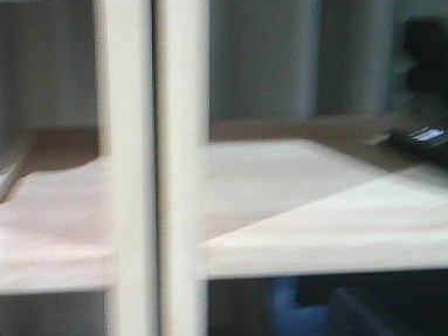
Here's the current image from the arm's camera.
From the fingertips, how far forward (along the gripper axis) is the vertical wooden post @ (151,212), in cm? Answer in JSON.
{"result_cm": 13.9}
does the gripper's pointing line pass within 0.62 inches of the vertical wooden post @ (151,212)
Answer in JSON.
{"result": false}
